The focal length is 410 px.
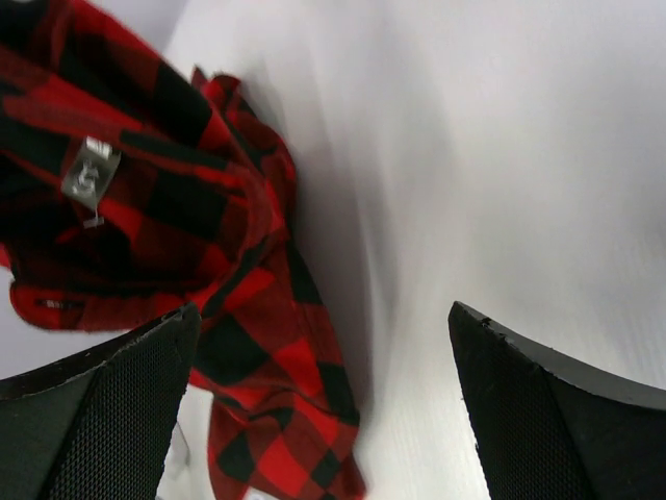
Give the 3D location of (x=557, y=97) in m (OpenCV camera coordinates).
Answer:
(0.104, -0.073, 0.188)

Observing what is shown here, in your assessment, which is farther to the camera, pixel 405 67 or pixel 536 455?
pixel 405 67

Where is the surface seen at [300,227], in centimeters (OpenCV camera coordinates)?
(-2.8, -2.3, 35.5)

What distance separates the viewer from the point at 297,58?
361 millimetres

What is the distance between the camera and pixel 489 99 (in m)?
0.214

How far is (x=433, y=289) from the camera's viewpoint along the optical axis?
0.795 ft

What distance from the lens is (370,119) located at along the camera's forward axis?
28.6 cm

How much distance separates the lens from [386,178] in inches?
10.77

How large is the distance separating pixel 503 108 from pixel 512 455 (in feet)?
0.563

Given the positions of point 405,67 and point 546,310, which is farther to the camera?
point 405,67

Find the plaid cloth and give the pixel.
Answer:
(156, 209)

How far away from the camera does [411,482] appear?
0.831ft

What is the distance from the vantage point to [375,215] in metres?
0.281

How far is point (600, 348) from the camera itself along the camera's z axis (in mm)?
173

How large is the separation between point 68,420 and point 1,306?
84.9cm

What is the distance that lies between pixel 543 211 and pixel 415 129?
9.7 cm

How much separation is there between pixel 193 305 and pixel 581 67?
192mm

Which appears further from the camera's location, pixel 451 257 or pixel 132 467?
pixel 451 257
